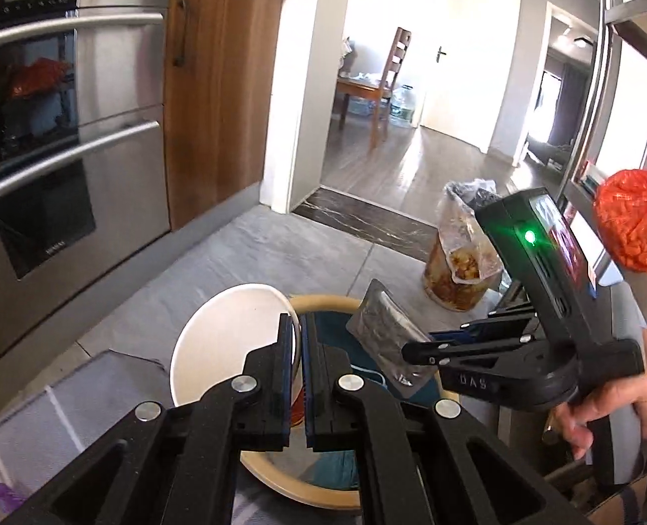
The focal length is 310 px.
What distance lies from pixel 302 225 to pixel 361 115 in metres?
2.327

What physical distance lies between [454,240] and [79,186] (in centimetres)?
80.5

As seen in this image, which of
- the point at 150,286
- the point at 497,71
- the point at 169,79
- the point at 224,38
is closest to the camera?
the point at 169,79

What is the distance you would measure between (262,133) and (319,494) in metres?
0.948

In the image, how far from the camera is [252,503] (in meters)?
0.207

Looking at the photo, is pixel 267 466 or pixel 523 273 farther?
pixel 267 466

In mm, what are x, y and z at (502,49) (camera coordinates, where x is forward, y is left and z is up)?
(2334, -2048, 2277)

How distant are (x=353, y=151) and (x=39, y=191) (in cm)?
173.6

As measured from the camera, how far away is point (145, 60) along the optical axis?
0.401 meters

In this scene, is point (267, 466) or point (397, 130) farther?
point (397, 130)

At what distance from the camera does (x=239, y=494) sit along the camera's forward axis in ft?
0.689

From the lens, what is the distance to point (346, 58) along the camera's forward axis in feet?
9.347

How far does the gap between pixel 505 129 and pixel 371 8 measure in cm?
204.6

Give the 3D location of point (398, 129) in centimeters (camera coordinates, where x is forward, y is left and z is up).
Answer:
(276.1, -75.6, 129.5)

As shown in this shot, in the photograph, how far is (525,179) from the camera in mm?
2449

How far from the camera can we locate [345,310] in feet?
1.289

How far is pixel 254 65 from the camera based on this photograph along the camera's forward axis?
2.318 ft

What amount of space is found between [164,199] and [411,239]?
0.822 m

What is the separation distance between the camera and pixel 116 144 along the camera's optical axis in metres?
0.406

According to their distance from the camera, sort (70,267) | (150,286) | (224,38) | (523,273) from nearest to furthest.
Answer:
(523,273), (70,267), (224,38), (150,286)

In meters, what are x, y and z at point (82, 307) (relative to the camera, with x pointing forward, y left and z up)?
(0.494, 0.499, -0.102)

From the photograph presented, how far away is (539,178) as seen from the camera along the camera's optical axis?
105.20 inches

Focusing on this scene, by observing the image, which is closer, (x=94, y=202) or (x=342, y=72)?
(x=94, y=202)
